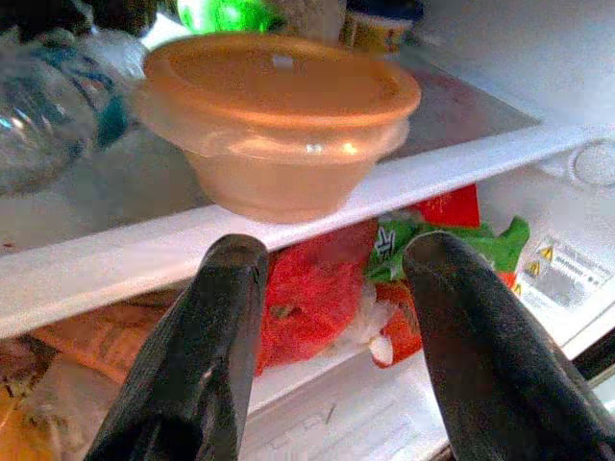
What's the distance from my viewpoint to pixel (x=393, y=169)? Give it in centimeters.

25.6 centimeters

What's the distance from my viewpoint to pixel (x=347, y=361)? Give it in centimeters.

41.5 centimeters

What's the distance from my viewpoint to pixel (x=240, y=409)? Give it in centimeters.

7.1 centimeters

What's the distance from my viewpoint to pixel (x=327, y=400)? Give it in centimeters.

48.3 centimeters

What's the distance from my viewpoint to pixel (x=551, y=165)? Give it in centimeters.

38.3 centimeters

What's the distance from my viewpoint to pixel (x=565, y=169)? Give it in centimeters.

37.5 centimeters

